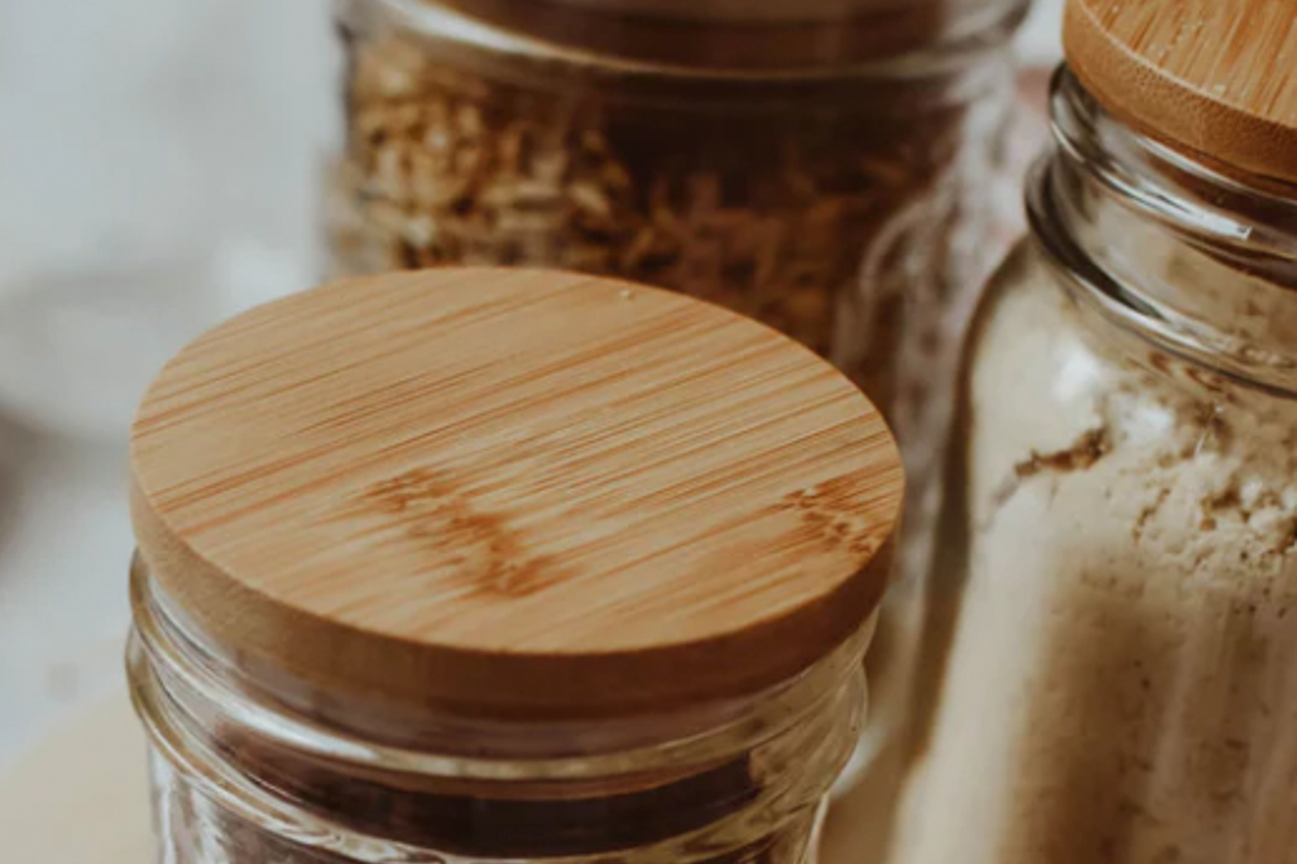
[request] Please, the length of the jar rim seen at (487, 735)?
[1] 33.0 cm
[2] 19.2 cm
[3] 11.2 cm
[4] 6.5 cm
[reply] 4
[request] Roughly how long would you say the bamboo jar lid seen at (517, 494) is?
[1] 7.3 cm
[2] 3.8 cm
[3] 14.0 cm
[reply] 1
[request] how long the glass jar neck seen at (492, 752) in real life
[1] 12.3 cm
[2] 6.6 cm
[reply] 2
